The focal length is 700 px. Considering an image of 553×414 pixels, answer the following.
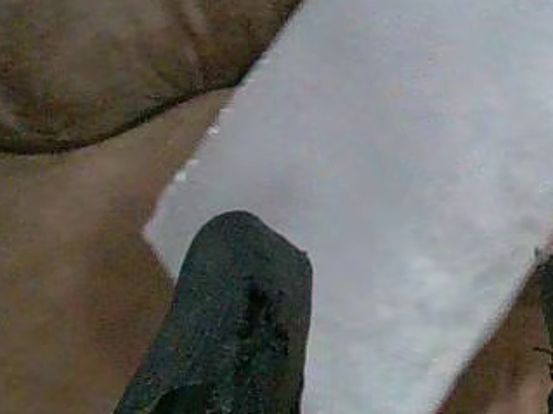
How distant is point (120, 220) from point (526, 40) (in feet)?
1.245

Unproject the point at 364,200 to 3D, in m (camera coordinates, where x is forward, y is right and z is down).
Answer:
(0.384, 0.049, -0.004)

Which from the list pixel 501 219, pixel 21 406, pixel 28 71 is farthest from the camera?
pixel 28 71

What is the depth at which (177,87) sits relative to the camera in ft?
2.370

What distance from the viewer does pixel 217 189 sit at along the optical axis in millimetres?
457

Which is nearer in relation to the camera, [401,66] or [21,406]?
[401,66]

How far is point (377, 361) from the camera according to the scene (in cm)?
38.3

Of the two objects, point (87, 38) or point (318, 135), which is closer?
point (318, 135)

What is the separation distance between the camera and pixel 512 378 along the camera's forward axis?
1.624 ft

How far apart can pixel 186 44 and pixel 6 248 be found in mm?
248

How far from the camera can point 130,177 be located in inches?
25.43

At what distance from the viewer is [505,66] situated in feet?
1.130

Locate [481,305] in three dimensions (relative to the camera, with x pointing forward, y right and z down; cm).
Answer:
(36.1, 10.8, 5.2)

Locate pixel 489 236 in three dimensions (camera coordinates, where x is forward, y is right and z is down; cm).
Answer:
(35.0, 11.0, 1.5)

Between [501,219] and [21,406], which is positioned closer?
[501,219]

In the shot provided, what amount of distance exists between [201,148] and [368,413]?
210 millimetres

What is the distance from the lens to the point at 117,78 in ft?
2.197

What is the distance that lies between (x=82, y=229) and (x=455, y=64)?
0.364 m

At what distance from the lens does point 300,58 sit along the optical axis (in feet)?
1.438

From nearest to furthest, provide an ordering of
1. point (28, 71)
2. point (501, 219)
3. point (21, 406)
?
point (501, 219)
point (21, 406)
point (28, 71)

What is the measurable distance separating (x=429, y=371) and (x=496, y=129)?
0.446ft

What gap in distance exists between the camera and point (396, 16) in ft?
1.278

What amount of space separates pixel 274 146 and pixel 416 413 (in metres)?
0.176
